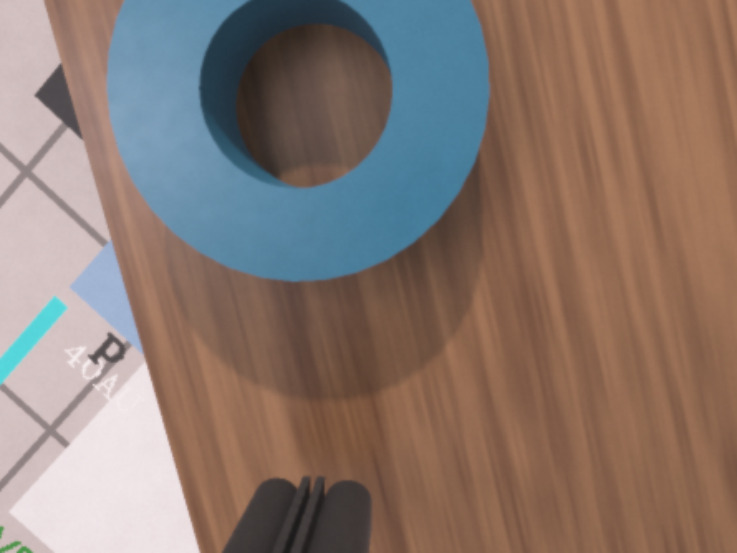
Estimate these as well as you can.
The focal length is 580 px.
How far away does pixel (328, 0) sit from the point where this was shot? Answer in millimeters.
95 mm
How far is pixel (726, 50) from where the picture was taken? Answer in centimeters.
10.4 cm
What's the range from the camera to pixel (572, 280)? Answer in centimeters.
11.3 cm
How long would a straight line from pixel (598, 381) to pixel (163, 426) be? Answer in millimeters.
91 mm
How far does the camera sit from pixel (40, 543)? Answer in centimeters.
13.2 cm
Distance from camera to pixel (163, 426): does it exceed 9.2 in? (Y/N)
N
